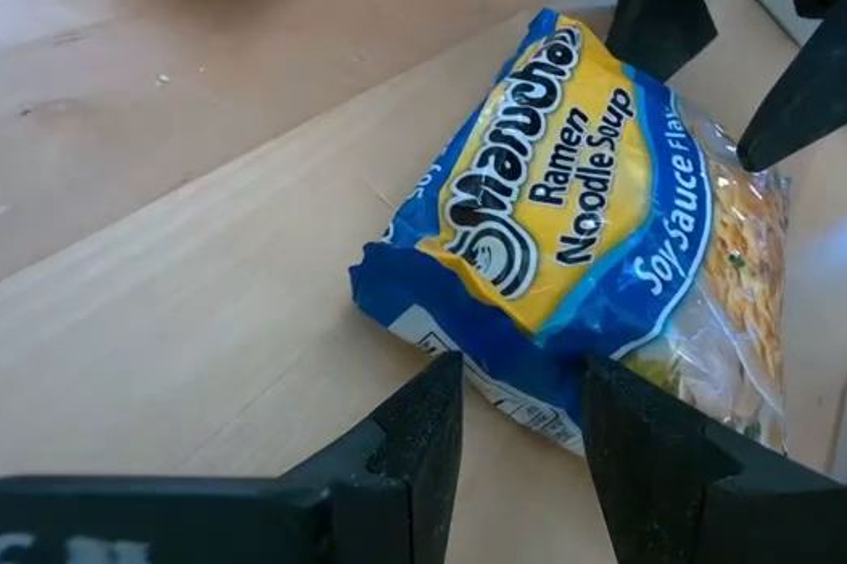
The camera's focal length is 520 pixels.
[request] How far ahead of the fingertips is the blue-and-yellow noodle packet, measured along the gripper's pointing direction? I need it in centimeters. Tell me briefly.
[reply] 2.2 centimetres ahead.
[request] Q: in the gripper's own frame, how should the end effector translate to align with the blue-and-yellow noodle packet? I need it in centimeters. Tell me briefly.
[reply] Jog 1.6 centimetres right and 2.2 centimetres up.
